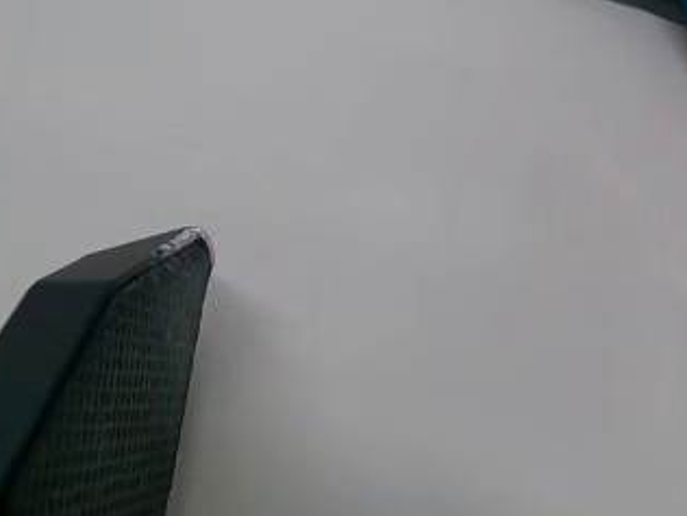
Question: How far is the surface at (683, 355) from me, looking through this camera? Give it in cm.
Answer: Its depth is about 11.3 cm.

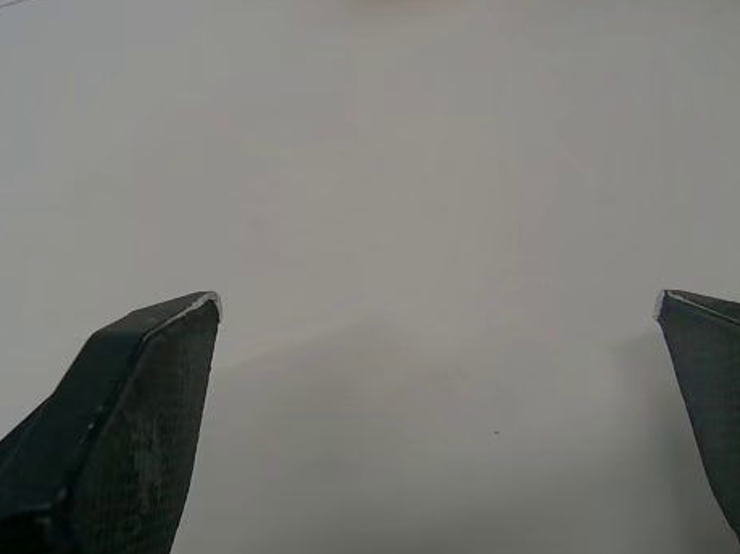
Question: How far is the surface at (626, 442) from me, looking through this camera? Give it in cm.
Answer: Its depth is about 10.7 cm.

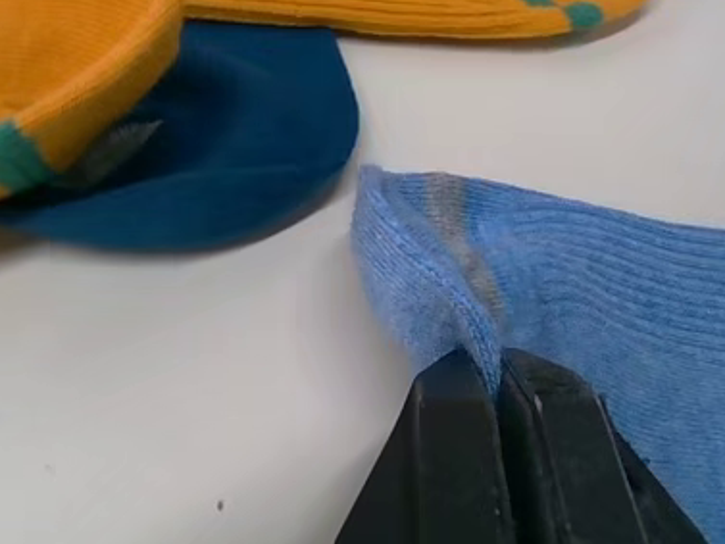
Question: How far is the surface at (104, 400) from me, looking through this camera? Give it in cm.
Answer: Its depth is about 12.9 cm.

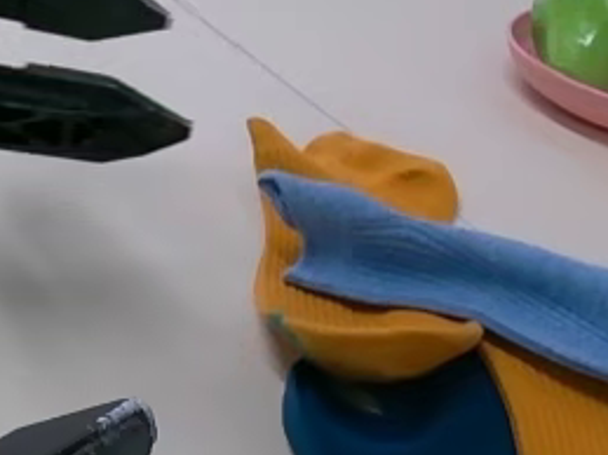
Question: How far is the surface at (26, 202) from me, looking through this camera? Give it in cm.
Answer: Its depth is about 38.3 cm.

